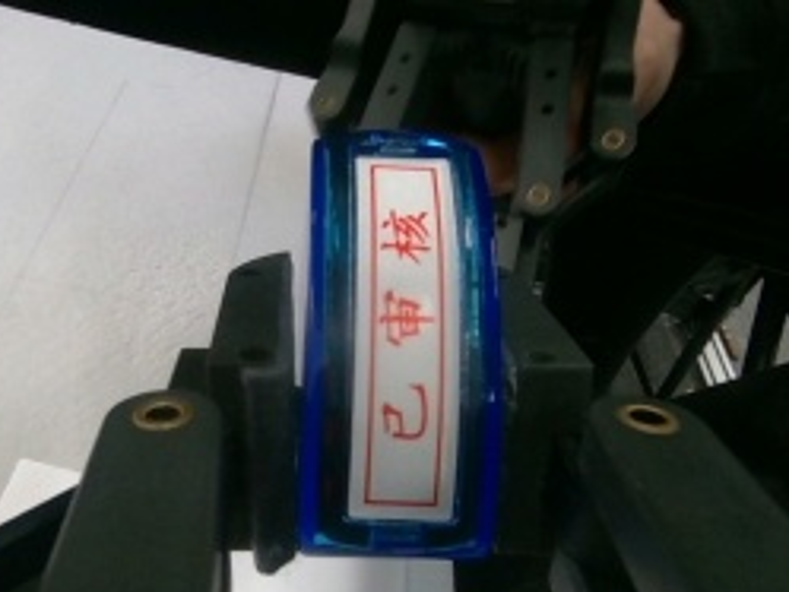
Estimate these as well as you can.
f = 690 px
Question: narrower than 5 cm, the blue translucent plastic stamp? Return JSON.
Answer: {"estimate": true}

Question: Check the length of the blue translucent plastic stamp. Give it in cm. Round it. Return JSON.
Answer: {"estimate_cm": 6}

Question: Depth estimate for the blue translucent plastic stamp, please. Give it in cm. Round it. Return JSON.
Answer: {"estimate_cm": 9}

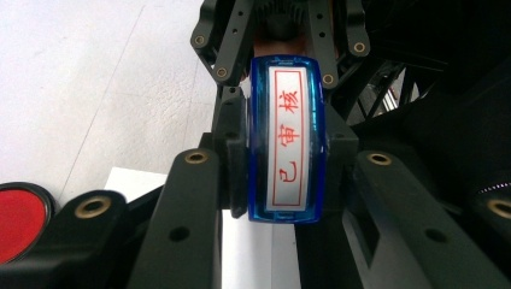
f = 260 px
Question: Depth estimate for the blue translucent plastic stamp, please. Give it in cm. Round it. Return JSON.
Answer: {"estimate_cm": 9}

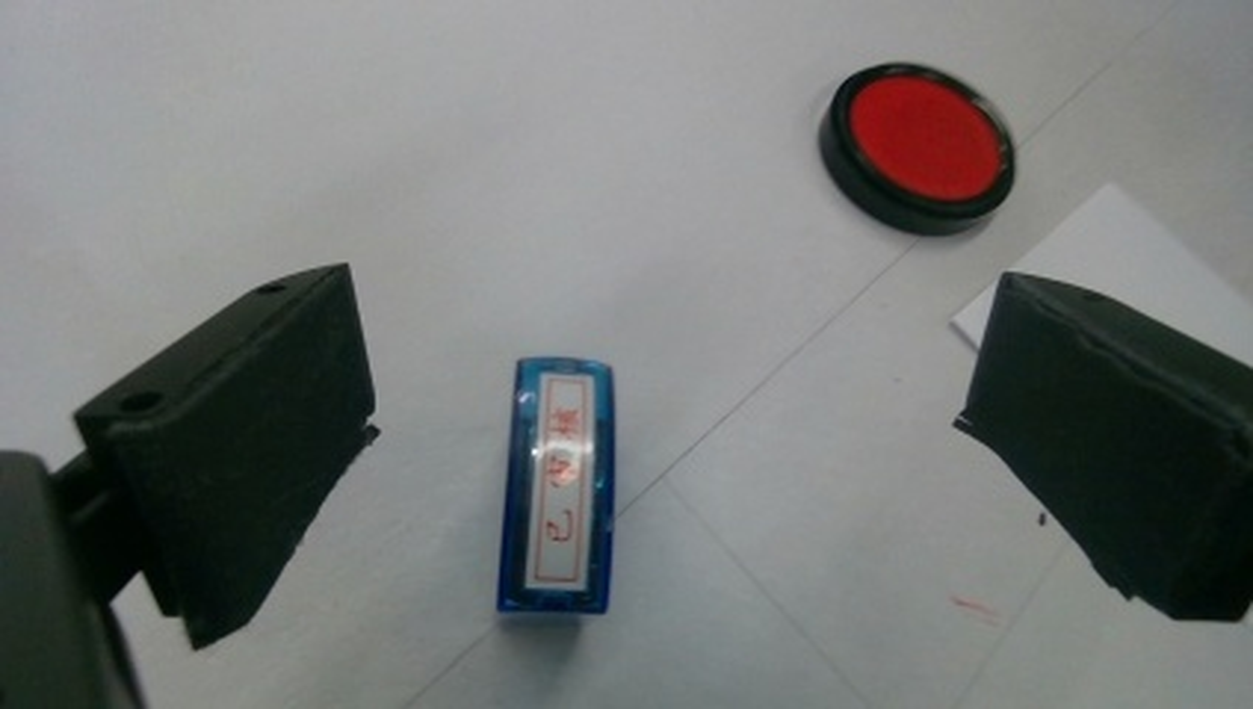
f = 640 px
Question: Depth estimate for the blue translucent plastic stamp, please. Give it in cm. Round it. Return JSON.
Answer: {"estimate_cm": 11}

